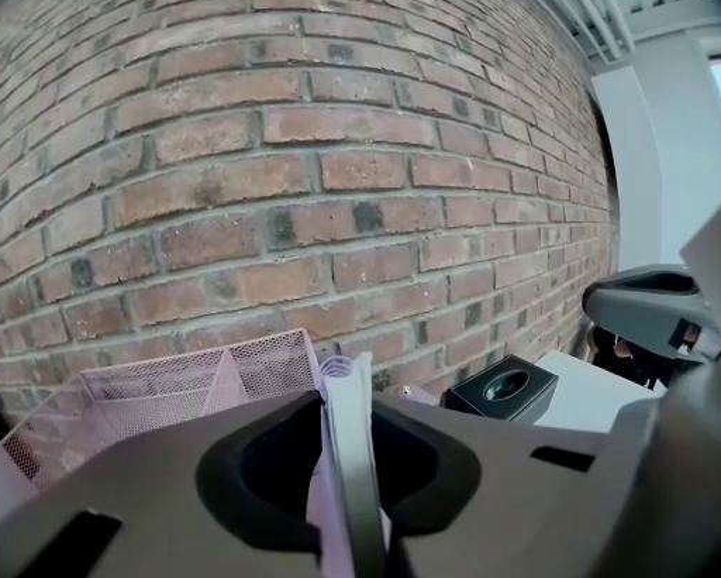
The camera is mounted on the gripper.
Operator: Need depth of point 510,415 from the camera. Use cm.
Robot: 27.7 cm
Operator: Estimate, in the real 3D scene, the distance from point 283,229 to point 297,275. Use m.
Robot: 0.054 m
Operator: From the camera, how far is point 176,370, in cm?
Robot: 19.3 cm
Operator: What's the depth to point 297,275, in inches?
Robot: 9.1 in
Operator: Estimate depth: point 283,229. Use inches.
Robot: 8.5 in
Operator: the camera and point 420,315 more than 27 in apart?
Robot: No
